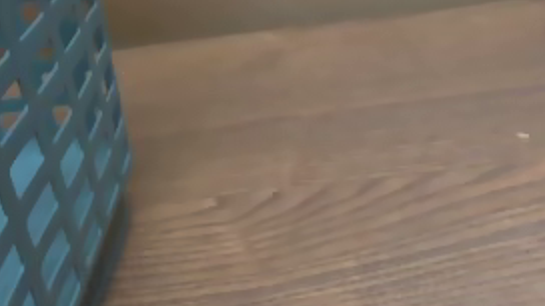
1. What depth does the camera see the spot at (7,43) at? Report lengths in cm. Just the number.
24.1
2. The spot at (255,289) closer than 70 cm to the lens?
yes
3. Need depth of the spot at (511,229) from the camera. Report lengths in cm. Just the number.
34.5
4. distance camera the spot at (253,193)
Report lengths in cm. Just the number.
41.5
